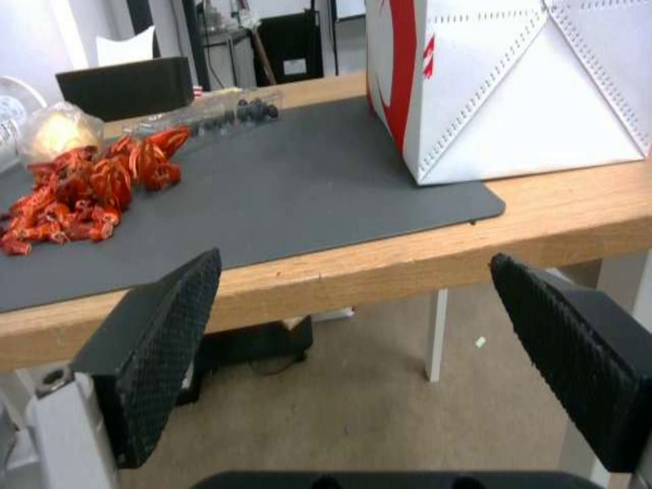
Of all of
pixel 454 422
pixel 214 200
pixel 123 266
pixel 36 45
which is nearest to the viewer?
pixel 123 266

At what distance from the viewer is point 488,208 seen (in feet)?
0.71

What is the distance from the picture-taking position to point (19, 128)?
44.6cm

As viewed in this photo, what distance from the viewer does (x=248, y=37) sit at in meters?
2.28

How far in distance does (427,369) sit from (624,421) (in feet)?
3.75

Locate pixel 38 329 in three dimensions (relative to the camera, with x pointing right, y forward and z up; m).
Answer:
(-0.159, 0.180, -0.033)

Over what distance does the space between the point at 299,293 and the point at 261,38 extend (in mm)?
2666

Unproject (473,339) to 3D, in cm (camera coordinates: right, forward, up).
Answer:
(55.9, 125.9, -26.1)

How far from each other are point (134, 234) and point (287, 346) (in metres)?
1.06

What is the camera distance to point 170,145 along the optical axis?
0.35m

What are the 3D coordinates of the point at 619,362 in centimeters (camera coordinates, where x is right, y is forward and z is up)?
(6.4, 7.1, -1.8)

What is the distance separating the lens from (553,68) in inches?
9.23

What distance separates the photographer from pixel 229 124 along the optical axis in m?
0.45

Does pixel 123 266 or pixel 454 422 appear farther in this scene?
pixel 454 422

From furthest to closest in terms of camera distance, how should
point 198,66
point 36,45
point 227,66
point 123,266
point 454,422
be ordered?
point 227,66 → point 198,66 → point 454,422 → point 36,45 → point 123,266

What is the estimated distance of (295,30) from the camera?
249.1 cm

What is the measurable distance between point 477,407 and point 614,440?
3.706 feet

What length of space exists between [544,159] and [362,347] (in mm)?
1078

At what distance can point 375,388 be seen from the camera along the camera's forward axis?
1139 millimetres

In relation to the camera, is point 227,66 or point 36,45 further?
point 227,66

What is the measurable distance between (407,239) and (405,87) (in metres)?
0.12

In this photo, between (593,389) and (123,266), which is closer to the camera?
(593,389)

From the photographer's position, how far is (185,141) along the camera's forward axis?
1.339 ft
